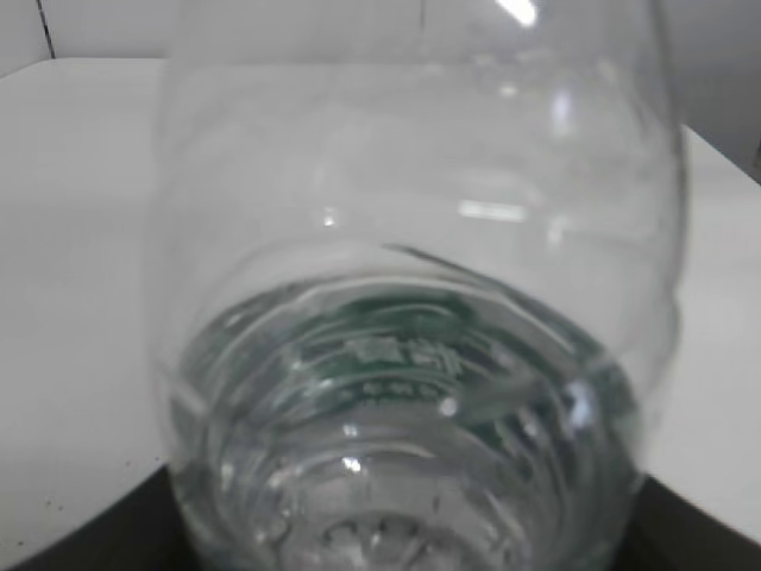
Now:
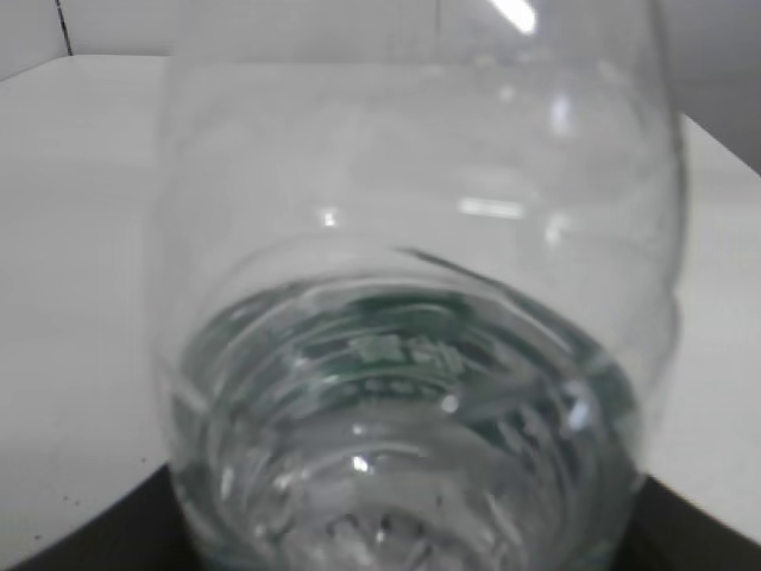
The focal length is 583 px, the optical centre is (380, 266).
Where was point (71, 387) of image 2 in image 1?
[57, 391]
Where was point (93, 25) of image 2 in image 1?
[76, 28]
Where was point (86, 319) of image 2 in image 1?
[71, 322]
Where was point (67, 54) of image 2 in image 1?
[49, 57]
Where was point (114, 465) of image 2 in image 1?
[102, 470]
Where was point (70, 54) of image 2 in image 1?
[53, 57]
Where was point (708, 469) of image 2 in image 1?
[700, 462]
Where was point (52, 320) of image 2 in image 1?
[37, 324]
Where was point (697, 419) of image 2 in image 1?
[689, 413]
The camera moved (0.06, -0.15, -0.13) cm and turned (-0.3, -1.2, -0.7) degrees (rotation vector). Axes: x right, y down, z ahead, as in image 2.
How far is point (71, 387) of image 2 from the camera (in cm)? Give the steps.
Same point in image 1: (57, 391)
Lens distortion: small
Without the rotation = (57, 391) rotated by (0.3, 1.2, 0.7) degrees = (72, 383)
Disparity in y = 383 - 387 = -4 px, too small to triangulate
Depth ≈ 17.3 cm
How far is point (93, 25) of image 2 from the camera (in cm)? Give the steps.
Same point in image 1: (76, 28)
Lens distortion: small
Without the rotation = (76, 28) rotated by (0.3, 1.2, 0.7) degrees = (94, 23)
Disparity in y = 23 - 25 = -2 px, too small to triangulate
Depth ≈ 50.9 cm
